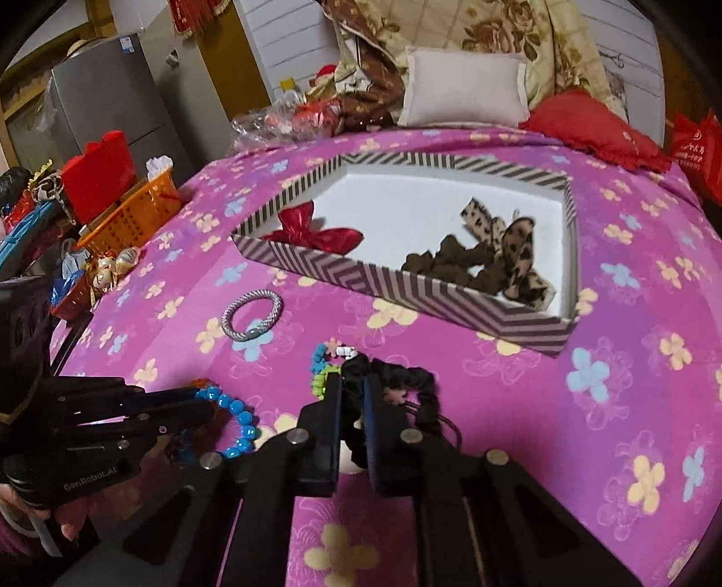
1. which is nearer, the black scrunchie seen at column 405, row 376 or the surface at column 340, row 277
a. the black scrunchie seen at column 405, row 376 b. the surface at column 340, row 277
a
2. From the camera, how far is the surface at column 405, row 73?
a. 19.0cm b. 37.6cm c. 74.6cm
c
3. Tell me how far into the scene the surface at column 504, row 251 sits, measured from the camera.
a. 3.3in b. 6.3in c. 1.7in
b
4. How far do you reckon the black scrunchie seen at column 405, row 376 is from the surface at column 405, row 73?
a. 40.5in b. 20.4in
a
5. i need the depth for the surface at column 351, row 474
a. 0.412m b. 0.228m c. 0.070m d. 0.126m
d
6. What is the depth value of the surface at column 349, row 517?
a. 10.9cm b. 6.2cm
a
